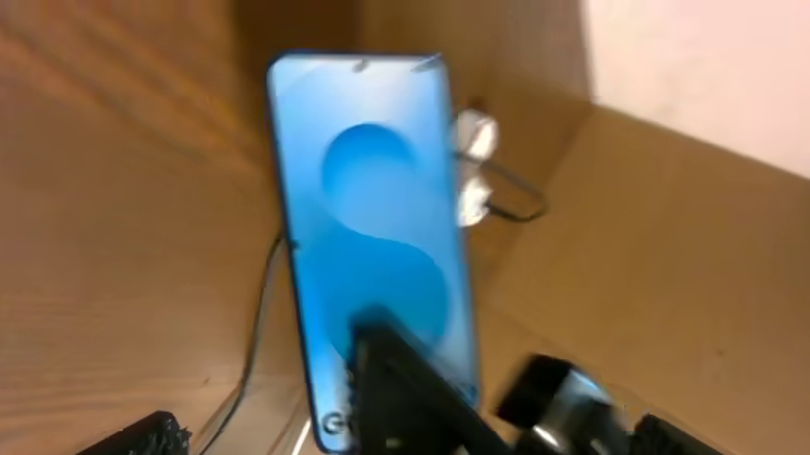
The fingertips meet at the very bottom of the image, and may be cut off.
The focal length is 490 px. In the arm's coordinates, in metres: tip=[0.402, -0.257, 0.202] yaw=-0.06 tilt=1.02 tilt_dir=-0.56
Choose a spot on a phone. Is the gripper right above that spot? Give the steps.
Phone: at (358, 104)
Spot straight below the gripper: left of the picture
Offset right in the picture ≈ 0.099 m
Offset up in the picture ≈ -0.010 m
Picture right, in the arm's axes = (cos(yaw), sin(yaw)) = (cos(-0.06), sin(-0.06)) = (0.998, -0.060)
Picture up, in the arm's axes = (-sin(yaw), cos(yaw)) = (0.060, 0.998)
Move = offset right × picture right + offset up × picture up = 0.099 × (0.998, -0.060) + (-0.010) × (0.060, 0.998) = (0.098, -0.016) m
Goal = tip + move = (0.402, -0.257) + (0.098, -0.016) = (0.500, -0.273) m
Distance to move = √(0.098² + (-0.016)²) = 0.099 m
Lined up (within 0.02 m)? 0.099 ≥ 0.02, so no
